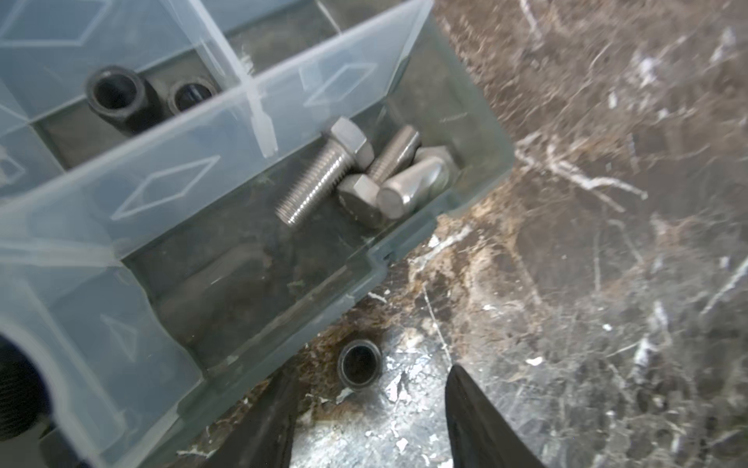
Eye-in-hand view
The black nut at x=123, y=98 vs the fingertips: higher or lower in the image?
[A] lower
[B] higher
[B]

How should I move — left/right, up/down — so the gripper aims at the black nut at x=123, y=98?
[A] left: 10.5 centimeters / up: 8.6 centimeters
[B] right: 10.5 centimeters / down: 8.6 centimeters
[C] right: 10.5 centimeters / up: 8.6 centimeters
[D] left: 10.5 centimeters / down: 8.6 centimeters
[A]

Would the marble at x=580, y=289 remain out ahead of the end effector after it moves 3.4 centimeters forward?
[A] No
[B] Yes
[B]

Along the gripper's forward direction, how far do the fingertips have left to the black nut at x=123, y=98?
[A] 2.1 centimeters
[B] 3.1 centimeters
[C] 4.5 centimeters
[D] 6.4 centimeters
[D]

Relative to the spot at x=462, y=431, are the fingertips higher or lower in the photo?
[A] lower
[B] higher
[B]

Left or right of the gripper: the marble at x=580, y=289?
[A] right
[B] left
[A]

